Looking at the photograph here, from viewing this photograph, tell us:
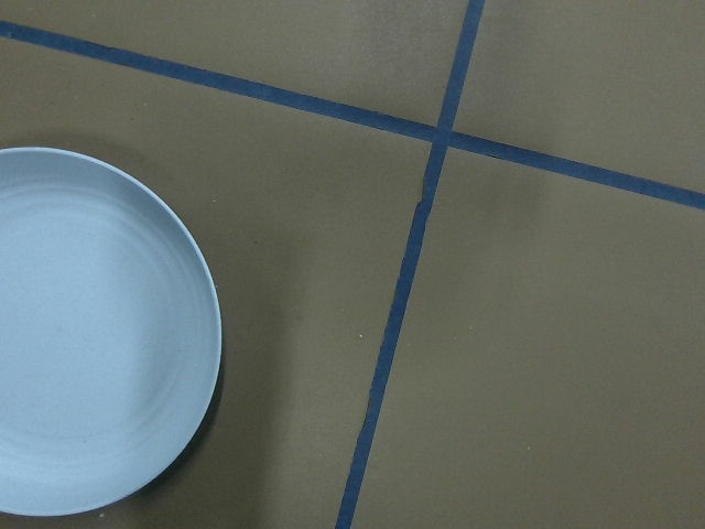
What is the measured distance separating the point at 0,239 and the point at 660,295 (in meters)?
0.432

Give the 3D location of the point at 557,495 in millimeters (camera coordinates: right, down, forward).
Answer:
(139, 159, 347)

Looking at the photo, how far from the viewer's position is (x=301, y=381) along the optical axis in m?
0.342

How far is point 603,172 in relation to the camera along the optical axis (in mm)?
334

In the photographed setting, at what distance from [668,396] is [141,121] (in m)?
0.395

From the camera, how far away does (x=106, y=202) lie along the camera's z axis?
0.323 m

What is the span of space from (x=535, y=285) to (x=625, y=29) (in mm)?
176

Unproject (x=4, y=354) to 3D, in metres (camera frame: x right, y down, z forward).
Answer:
(-0.228, 0.060, 0.331)

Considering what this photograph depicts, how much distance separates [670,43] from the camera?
33.0 centimetres

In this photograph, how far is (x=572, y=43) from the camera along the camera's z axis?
0.329 m

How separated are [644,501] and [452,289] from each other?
19.9 cm

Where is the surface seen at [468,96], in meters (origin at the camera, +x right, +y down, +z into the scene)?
(0.075, -0.108, 0.331)

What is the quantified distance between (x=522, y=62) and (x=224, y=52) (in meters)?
0.193

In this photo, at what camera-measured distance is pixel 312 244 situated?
33.6 cm

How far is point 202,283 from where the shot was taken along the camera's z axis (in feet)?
1.043

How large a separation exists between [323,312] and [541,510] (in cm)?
20.2

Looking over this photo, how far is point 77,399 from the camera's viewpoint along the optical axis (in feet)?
1.102

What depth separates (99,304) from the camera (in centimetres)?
33.2
